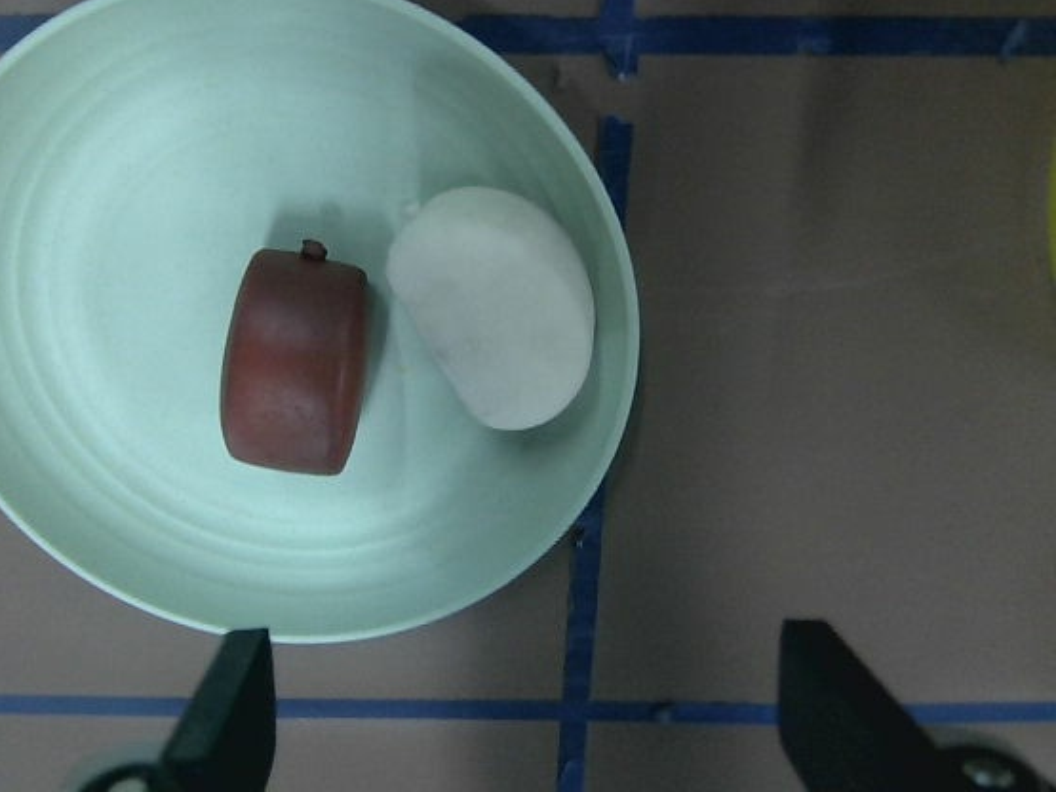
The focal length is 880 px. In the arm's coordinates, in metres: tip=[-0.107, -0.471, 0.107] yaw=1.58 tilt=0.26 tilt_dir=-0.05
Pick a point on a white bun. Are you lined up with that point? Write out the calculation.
White bun: at (497, 309)
Spot straight below the gripper: (498, 382)
Gap right in the picture ≈ -0.002 m
Gap up in the picture ≈ 0.039 m
Picture right, in the arm's axes = (cos(yaw), sin(yaw)) = (cos(1.58), sin(1.58)) = (-0.009, 1.000)
Picture up, in the arm's axes = (-sin(yaw), cos(yaw)) = (-1.000, -0.009)
Move = gap right × picture right + gap up × picture up = -0.002 × (-0.009, 1.000) + 0.039 × (-1.000, -0.009) = (-0.039, -0.002) m
Target = tip + move = (-0.107, -0.471) + (-0.039, -0.002) = (-0.146, -0.473) m
Length of the move = √((-0.039)² + (-0.002)²) = 0.039 m
Lined up (within 0.02 m)? 0.039 ≥ 0.02, so no
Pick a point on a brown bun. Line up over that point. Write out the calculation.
Brown bun: at (295, 360)
Spot straight below the gripper: (498, 382)
Gap right in the picture ≈ -0.053 m
Gap up in the picture ≈ 0.026 m
Picture right, in the arm's axes = (cos(yaw), sin(yaw)) = (cos(1.58), sin(1.58)) = (-0.009, 1.000)
Picture up, in the arm's axes = (-sin(yaw), cos(yaw)) = (-1.000, -0.009)
Move = gap right × picture right + gap up × picture up = -0.053 × (-0.009, 1.000) + 0.026 × (-1.000, -0.009) = (-0.026, -0.053) m
Target = tip + move = (-0.107, -0.471) + (-0.026, -0.053) = (-0.133, -0.524) m
Length of the move = √((-0.026)² + (-0.053)²) = 0.059 m
Lined up to begin with (within 0.02 m)? 0.059 ≥ 0.02, so no
